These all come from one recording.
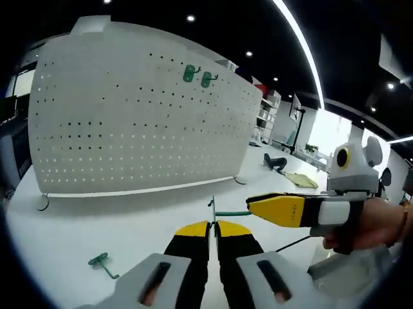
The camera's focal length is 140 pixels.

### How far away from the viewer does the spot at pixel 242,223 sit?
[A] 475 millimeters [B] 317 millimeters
[B] 317 millimeters

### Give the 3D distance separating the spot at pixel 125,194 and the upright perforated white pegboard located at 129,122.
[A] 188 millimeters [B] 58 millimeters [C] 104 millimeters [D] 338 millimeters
[A] 188 millimeters

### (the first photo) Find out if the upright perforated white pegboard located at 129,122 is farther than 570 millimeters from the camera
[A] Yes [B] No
[B] No

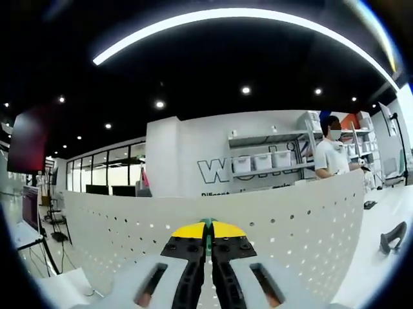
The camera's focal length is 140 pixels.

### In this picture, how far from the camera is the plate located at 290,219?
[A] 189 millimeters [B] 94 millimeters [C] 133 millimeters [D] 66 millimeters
[C] 133 millimeters

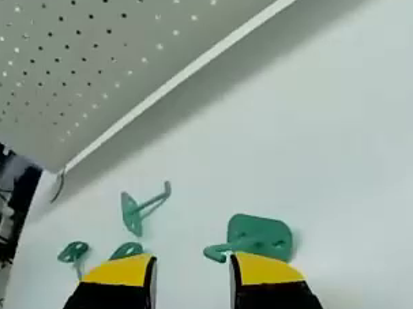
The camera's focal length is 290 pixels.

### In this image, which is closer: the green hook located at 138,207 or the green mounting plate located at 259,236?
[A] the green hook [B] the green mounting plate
[B] the green mounting plate

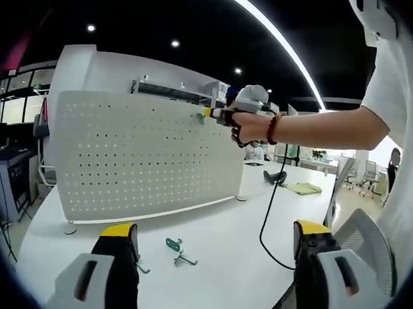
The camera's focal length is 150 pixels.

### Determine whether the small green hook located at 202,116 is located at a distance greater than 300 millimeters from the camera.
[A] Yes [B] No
[A] Yes

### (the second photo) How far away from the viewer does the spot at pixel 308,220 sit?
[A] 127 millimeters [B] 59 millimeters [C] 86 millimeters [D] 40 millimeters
[A] 127 millimeters

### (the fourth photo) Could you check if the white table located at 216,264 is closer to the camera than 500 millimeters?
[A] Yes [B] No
[A] Yes

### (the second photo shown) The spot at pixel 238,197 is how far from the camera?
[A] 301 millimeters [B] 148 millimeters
[B] 148 millimeters

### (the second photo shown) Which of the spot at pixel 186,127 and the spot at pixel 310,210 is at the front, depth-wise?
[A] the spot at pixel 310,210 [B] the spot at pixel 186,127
[A] the spot at pixel 310,210

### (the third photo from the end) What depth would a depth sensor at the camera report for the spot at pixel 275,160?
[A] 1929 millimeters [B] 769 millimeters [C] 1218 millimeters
[A] 1929 millimeters

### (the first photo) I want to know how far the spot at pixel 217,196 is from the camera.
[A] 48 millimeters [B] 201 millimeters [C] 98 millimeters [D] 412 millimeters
[D] 412 millimeters

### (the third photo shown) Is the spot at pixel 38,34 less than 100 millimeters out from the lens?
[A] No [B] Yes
[A] No

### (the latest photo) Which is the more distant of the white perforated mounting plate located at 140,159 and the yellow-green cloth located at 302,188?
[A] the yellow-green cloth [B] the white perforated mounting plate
[A] the yellow-green cloth

